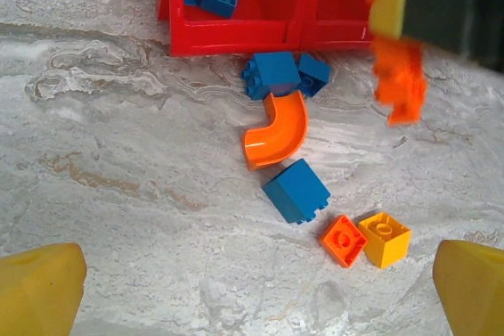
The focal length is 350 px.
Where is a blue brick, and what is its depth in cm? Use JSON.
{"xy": [295, 192], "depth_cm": 27.4}
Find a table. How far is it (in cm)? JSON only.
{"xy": [98, 184], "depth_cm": 25.5}
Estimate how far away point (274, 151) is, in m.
0.302
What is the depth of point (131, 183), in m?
0.263
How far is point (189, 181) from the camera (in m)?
0.279
